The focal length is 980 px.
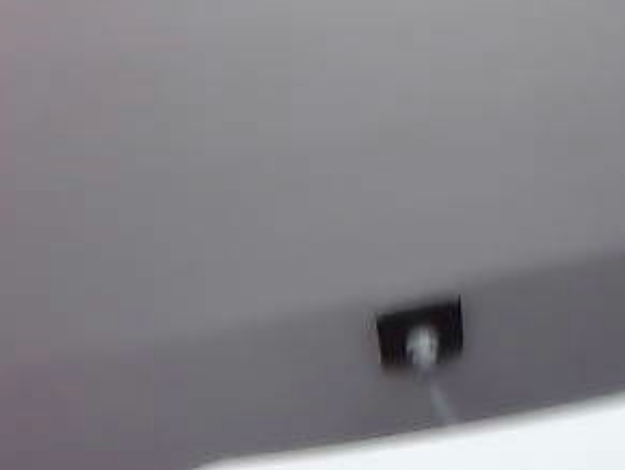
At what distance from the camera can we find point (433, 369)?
1.018 metres

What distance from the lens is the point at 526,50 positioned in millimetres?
744

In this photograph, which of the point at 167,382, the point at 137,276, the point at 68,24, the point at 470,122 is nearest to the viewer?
the point at 68,24

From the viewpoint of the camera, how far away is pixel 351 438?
1.100 meters

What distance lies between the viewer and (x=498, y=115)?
789 millimetres

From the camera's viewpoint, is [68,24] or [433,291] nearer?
[68,24]

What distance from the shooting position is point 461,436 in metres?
0.531

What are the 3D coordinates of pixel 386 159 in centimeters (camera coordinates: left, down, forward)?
(-6.0, -6.2, 80.9)

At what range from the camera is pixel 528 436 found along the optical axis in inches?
20.60

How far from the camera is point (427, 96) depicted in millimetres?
766

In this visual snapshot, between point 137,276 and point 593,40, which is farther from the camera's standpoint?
point 137,276

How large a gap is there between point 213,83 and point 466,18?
0.192 metres

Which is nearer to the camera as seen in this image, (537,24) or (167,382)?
(537,24)

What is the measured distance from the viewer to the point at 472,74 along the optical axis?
756mm

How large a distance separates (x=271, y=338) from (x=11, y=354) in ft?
0.726

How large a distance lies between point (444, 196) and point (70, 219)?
0.302 meters

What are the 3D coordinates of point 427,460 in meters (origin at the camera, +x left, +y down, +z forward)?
(-0.061, 0.120, 0.525)

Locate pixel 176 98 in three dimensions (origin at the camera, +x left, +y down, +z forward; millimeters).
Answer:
(98, -100, 742)

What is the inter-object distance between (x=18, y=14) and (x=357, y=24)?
22.3cm

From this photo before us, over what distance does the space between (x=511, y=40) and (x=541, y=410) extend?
1.694 feet

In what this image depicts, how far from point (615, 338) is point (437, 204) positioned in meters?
0.304

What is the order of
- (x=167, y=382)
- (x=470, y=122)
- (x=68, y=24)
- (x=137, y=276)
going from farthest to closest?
(x=167, y=382) → (x=137, y=276) → (x=470, y=122) → (x=68, y=24)

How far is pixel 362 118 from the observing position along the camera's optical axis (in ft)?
2.541
